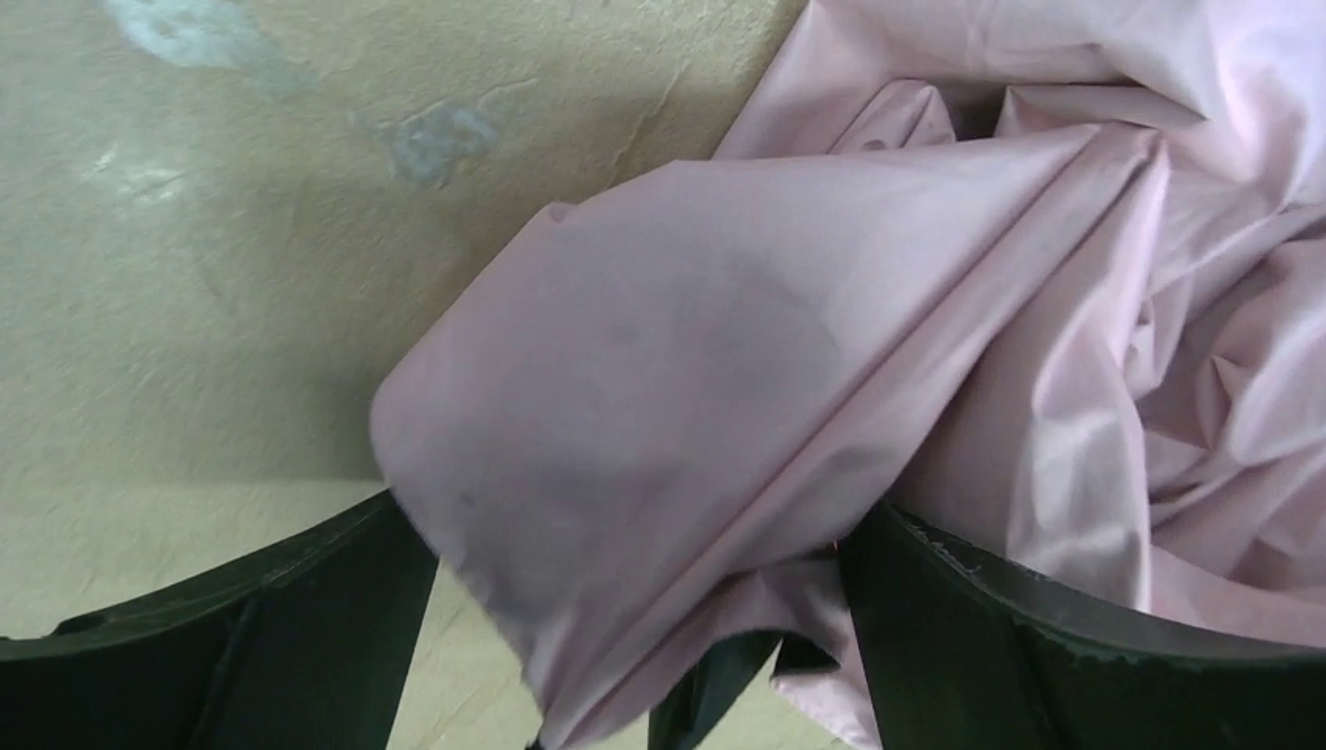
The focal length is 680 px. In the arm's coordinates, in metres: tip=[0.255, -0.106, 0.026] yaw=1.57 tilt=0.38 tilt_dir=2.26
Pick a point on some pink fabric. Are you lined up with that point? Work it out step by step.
Pink fabric: pixel (992, 321)
Going straight down, the gripper lands at: (638, 489)
Gap right in the image ≈ 0.051 m
Gap up in the image ≈ 0.051 m
Image right, in the arm's axes = (cos(yaw), sin(yaw)) = (cos(1.57), sin(1.57)) = (0.001, 1.000)
Image up, in the arm's axes = (-sin(yaw), cos(yaw)) = (-1.000, 0.001)
Move = gap right × image right + gap up × image up = 0.051 × (0.001, 1.000) + 0.051 × (-1.000, 0.001) = (-0.051, 0.051) m
New position = tip + move = (0.255, -0.106) + (-0.051, 0.051) = (0.204, -0.055) m
Length of the move = √((-0.051)² + 0.051²) = 0.072 m
Lined up (within 0.02 m)? 0.072 ≥ 0.02, so no
